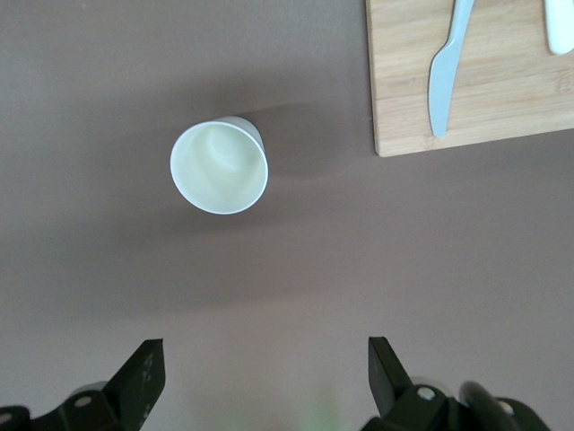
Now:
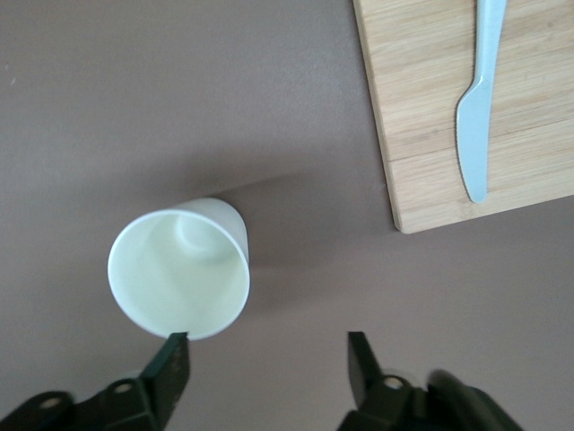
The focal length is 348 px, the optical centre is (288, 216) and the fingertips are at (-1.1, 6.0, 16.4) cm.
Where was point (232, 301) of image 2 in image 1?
[251, 192]
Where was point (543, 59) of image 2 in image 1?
[503, 28]
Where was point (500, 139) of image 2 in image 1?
[461, 89]
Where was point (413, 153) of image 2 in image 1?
[395, 94]
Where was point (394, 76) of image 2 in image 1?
[387, 31]
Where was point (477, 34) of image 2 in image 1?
[456, 2]
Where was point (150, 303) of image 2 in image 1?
[193, 188]
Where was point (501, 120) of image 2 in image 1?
[465, 74]
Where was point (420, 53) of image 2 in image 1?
[410, 14]
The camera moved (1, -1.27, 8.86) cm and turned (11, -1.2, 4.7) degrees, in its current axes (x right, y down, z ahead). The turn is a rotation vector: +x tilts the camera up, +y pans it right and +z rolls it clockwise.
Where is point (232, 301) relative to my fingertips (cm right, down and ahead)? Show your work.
In image 1: (251, 192)
Lens distortion: small
Without the rotation = (251, 192) rotated by (-11, 1.2, -4.7) degrees = (259, 262)
Parallax in y = 262 - 301 = -39 px
Pixels from centre = 262 - 216 = 46 px
Depth = (focal length * move down - pixels from centre * move ahead) / parallax = (348 * (-1.27) - 46 * 8.86) / (-39) = (-441.96 - 407.56) / (-39) = -849.52 / (-39) = 21.8 cm
Right of the camera = (x - centre x) * depth / focal length = (232 - 288) * 21.8 / 348 = -3.5 cm
Down from the camera = (y - centre y) * depth / focal length = (301 - 216) * 21.8 / 348 = 5.3 cm
Offset = (right, down, depth) - fingertips = (-3.5, 5.3, 21.8) - (-1.1, 6.0, 16.4) = (-2.4, -0.7, 5.4) cm
Would the fingertips close on that exact spot? no
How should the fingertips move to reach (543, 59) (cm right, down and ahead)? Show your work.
In image 1: (503, 28)
Lens distortion: small
Without the rotation = (503, 28) rotated by (-11, 1.2, -4.7) degrees = (482, 90)
Parallax in x = 482 - 543 = -61 px
Pixels from centre = 482 - 288 = 194 px
Depth = (focal length * move right - pixels from centre * move ahead) / parallax = (348 * 1 - 194 * 8.86) / (-61) = (348 - 1718.84) / (-61) = -1370.84 / (-61) = 22.5 cm
Right of the camera ~ 16.6 cm
Down from the camera ~ -10.3 cm
Offset = (right, down, depth) - fingertips = (16.6, -10.3, 22.5) - (-1.1, 6.0, 16.4) = (17.7, -16.3, 6.1) cm
Would the fingertips close on that exact spot? no
